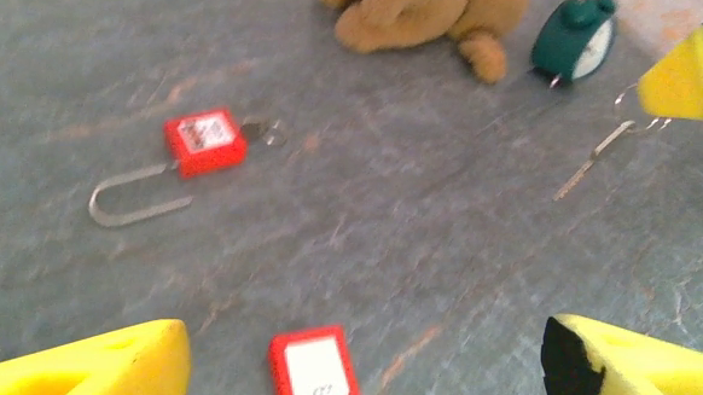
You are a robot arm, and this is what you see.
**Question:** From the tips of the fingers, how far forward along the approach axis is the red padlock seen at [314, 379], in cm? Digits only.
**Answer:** 9.7

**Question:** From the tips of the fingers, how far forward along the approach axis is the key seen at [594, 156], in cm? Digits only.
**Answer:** 35.1

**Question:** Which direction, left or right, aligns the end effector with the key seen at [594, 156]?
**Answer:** right

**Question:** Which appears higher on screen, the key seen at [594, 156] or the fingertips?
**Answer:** the key seen at [594, 156]

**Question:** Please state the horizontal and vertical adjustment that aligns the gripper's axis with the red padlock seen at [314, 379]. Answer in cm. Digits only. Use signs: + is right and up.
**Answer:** (-2.5, -12.7)

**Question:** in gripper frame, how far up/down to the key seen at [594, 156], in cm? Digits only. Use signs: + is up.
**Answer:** -11.9

